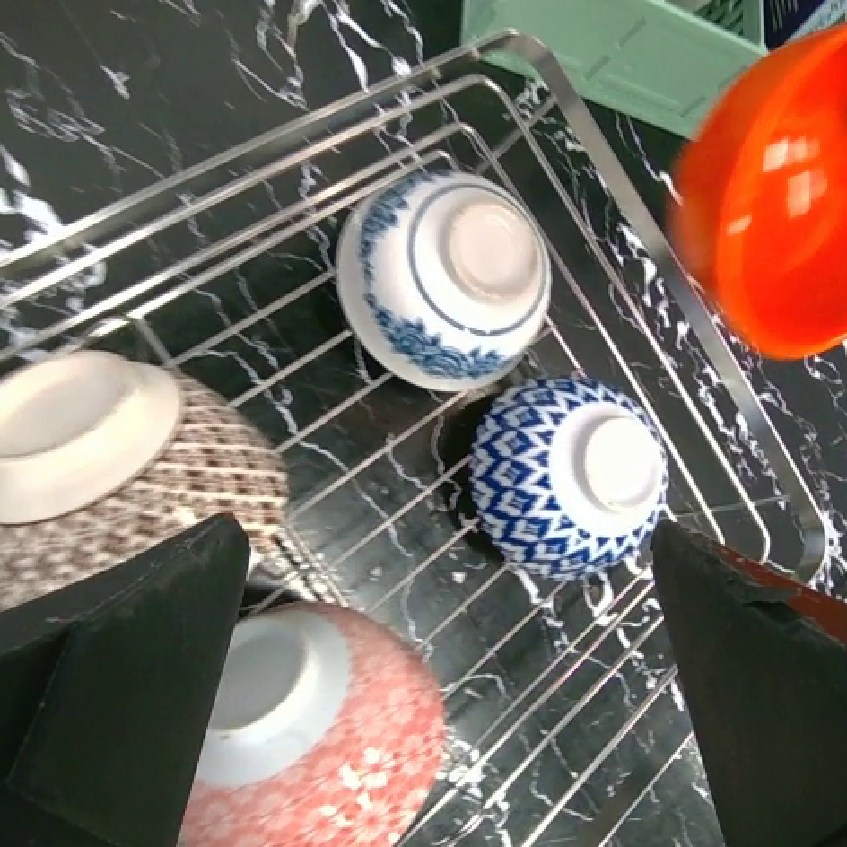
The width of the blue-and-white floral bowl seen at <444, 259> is 4.2 inches.
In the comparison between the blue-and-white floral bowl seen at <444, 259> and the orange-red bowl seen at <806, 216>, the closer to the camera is the orange-red bowl.
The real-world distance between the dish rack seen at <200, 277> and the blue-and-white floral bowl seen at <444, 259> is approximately 5.1 inches.
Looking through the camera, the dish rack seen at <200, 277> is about 13.9 inches away.
